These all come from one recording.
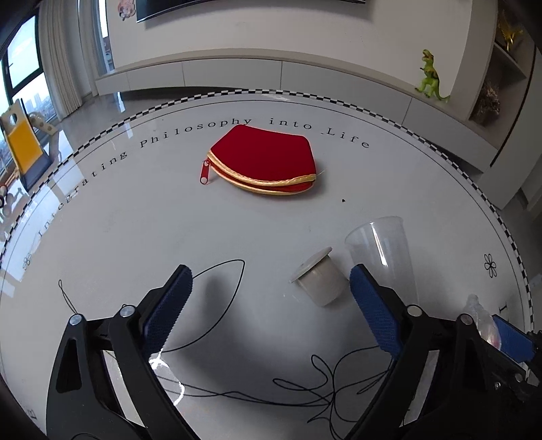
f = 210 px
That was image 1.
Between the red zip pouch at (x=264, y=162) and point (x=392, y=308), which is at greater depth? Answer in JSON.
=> {"result": "red zip pouch at (x=264, y=162)"}
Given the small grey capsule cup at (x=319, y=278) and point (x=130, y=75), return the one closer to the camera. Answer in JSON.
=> {"result": "small grey capsule cup at (x=319, y=278)"}
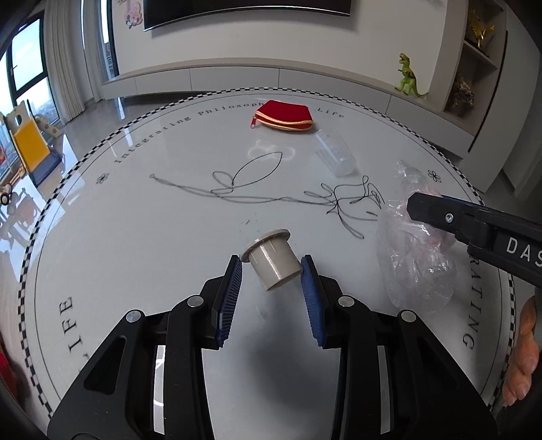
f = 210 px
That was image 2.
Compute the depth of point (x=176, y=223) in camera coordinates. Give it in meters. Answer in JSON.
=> {"result_m": 0.188}
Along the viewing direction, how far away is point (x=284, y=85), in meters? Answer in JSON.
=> {"result_m": 1.036}
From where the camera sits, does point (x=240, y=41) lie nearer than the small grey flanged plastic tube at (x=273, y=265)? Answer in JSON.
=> {"result": false}
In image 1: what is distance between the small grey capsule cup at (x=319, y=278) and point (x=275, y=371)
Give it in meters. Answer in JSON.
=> {"result_m": 0.060}
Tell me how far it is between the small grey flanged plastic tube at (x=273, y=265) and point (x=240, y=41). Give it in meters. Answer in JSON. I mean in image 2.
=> {"result_m": 1.605}
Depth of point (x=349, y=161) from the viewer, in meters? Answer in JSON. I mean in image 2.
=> {"result_m": 0.262}
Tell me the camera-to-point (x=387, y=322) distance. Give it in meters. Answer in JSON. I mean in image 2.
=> {"result_m": 0.066}
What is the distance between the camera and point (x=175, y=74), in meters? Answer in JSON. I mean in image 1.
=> {"result_m": 1.005}
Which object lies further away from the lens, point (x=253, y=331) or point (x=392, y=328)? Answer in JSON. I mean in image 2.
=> {"result": "point (x=253, y=331)"}
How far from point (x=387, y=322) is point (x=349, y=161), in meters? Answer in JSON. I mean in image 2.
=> {"result_m": 0.234}
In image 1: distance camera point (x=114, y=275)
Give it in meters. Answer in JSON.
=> {"result_m": 0.119}
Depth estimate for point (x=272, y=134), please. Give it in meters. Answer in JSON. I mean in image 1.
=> {"result_m": 0.167}
